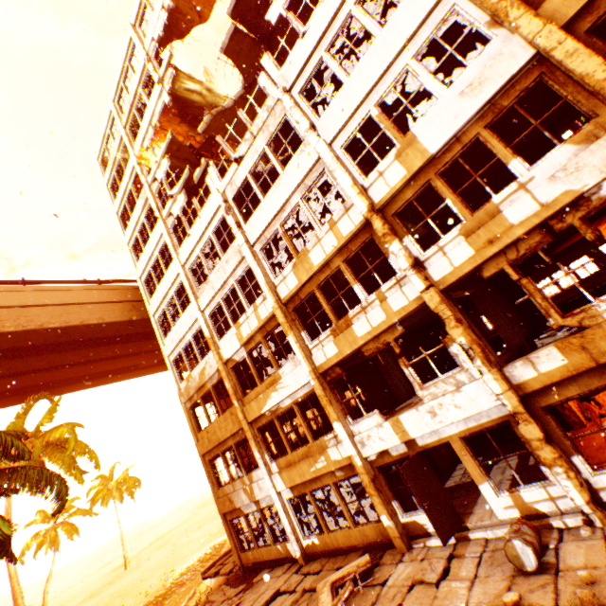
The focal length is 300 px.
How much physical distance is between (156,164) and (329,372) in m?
16.2

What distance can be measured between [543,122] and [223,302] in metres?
13.9

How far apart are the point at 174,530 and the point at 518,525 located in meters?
61.4

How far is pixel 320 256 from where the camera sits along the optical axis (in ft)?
34.3

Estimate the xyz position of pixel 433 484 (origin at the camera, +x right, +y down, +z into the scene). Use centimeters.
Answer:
(362, 504, 842)

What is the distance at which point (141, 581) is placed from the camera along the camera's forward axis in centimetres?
2497

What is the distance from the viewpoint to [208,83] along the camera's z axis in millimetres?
22172

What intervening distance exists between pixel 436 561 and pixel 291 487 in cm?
604

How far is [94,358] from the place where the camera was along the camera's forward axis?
23812mm

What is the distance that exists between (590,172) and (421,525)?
973 cm

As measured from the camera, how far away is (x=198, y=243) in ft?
51.4

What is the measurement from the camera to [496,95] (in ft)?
23.2

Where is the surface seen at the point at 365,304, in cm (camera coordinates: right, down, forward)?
(196, 4, 959)

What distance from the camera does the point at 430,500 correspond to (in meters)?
8.12

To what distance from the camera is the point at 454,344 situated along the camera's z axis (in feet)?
26.1

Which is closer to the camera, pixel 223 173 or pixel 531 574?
pixel 531 574

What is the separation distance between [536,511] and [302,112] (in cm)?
1318

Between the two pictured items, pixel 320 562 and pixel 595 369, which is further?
pixel 320 562

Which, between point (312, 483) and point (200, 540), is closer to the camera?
point (312, 483)

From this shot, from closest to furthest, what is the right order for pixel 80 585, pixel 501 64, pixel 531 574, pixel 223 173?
pixel 531 574 → pixel 501 64 → pixel 223 173 → pixel 80 585

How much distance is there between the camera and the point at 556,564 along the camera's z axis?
19.0ft

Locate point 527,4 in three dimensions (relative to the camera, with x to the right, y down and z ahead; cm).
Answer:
(490, -651, 660)

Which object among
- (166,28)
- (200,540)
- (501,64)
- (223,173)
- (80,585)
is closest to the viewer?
(501,64)
